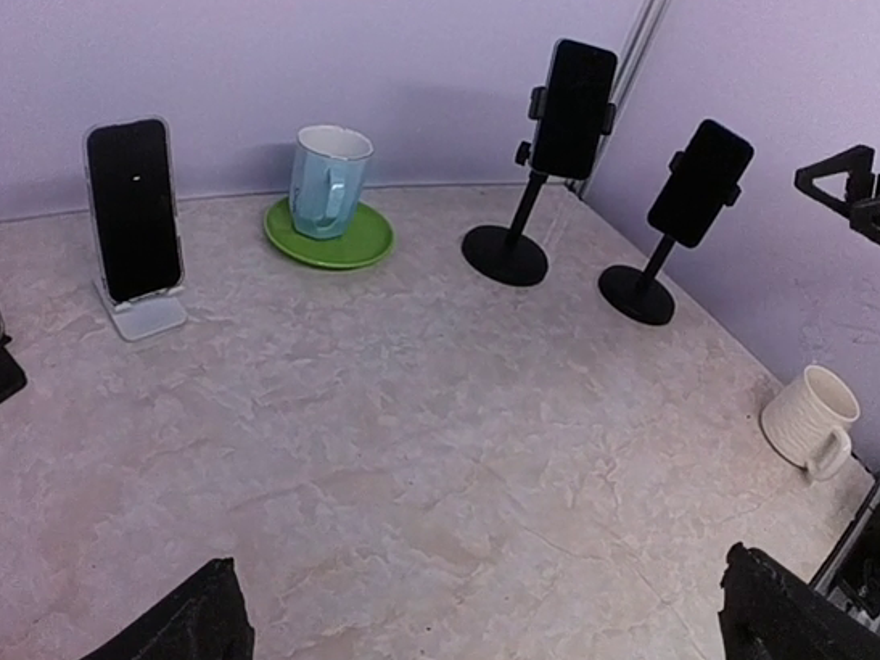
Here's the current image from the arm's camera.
Checking the small silver stand @ column 145, row 317 against the light blue cup @ column 338, row 182, the farther from the camera turns out to be the light blue cup.
In reality, the light blue cup @ column 338, row 182 is 7.5cm wide.
The estimated distance from the green saucer @ column 367, row 242 to the light blue cup @ column 338, row 182 is 10.3cm.
